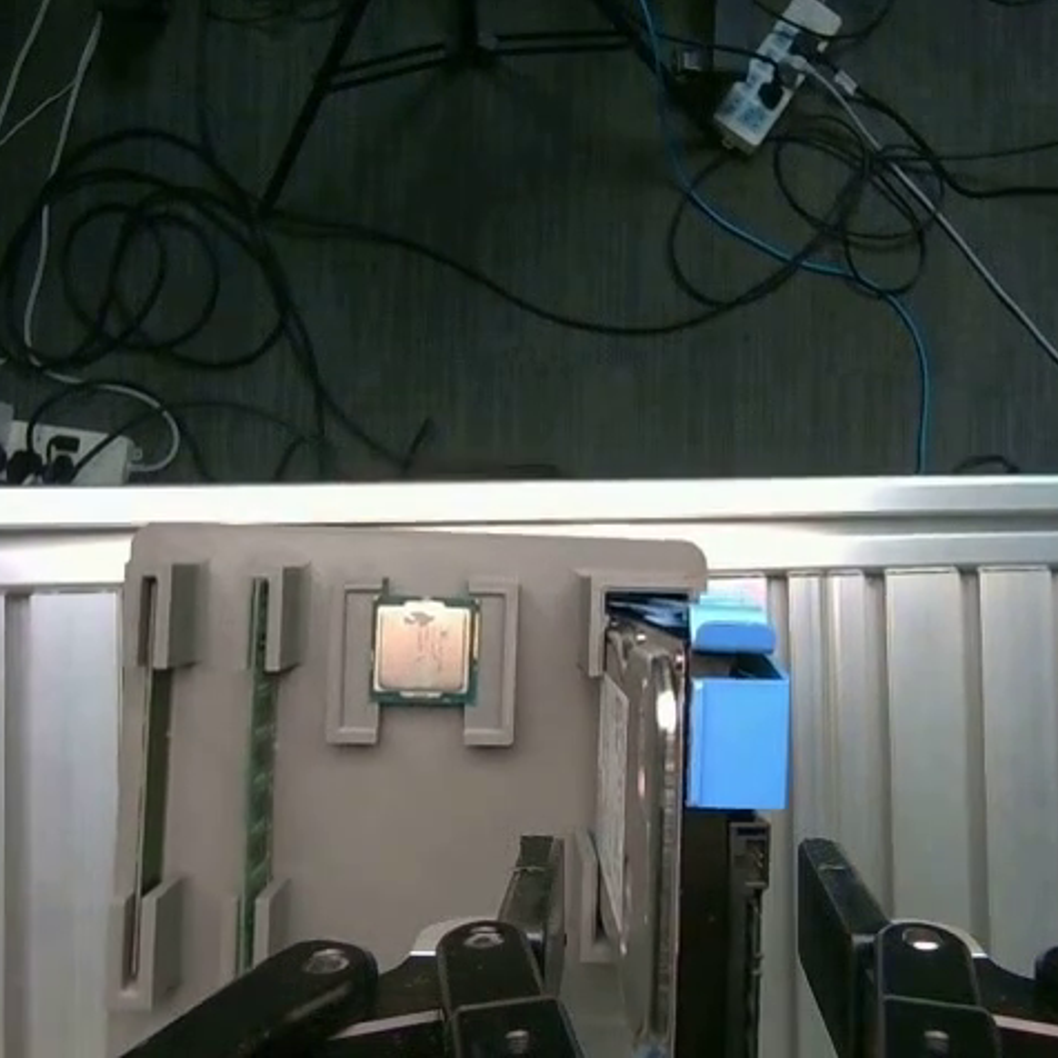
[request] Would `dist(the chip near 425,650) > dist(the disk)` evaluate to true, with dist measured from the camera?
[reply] yes
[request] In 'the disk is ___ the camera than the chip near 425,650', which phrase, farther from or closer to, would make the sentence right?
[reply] closer to
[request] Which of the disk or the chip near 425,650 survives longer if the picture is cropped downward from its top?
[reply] the disk
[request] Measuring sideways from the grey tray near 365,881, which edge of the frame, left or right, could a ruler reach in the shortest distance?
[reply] left
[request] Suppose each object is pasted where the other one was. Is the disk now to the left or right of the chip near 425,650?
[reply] left
